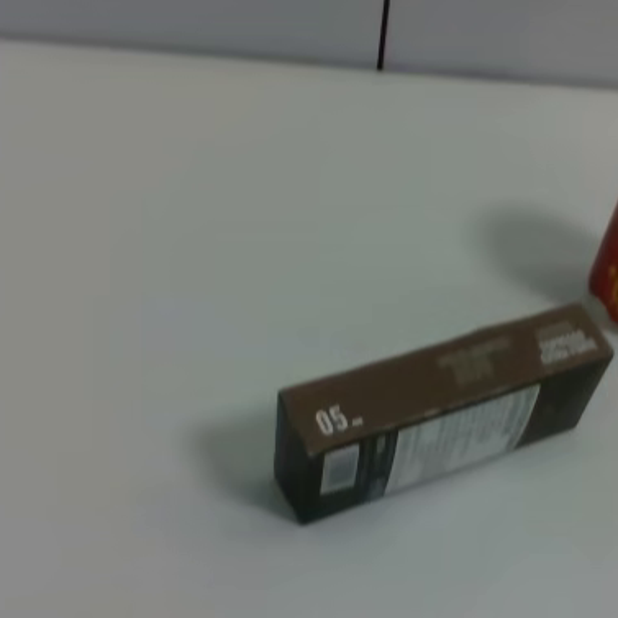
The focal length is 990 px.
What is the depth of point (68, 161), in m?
0.564
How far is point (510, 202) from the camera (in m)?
0.599
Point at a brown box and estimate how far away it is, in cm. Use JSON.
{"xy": [368, 431], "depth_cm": 39.0}
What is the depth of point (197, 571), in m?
0.413
